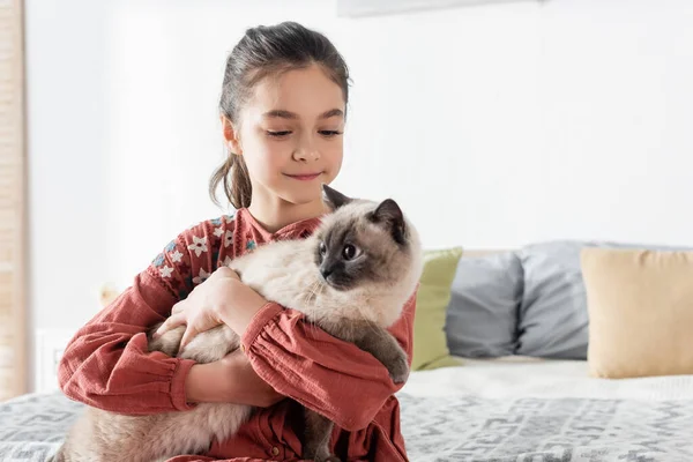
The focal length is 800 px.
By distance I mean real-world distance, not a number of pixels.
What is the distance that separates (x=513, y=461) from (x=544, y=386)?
94 cm

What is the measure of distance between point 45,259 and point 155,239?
2.06ft

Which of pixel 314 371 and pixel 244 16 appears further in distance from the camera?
pixel 244 16

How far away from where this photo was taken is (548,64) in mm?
3299

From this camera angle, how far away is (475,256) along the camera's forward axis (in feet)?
10.9

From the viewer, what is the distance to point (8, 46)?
3986 millimetres

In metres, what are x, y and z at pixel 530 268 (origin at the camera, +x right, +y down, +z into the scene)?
(0.70, 0.14, 3.07)

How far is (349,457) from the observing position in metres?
1.31

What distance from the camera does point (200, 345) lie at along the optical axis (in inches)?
51.8

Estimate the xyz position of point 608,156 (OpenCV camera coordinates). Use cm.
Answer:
(104, -30, 320)

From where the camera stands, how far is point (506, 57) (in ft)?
11.0

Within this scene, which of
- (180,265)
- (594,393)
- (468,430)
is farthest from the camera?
(594,393)

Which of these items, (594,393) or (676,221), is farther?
(676,221)

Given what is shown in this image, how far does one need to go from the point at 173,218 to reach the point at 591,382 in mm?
2156

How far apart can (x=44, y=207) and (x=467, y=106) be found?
2195 millimetres

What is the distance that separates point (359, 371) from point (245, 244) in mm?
420

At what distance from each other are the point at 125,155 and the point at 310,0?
1189 millimetres

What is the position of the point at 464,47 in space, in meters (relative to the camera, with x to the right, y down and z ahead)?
(0.50, -0.78, 3.40)

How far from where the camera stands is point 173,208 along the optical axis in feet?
12.7

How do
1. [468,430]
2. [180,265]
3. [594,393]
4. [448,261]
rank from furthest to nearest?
[448,261]
[594,393]
[468,430]
[180,265]

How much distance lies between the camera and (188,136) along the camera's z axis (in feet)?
12.6

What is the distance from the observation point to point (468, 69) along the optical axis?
3.40 meters

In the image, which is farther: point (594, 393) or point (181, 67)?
point (181, 67)
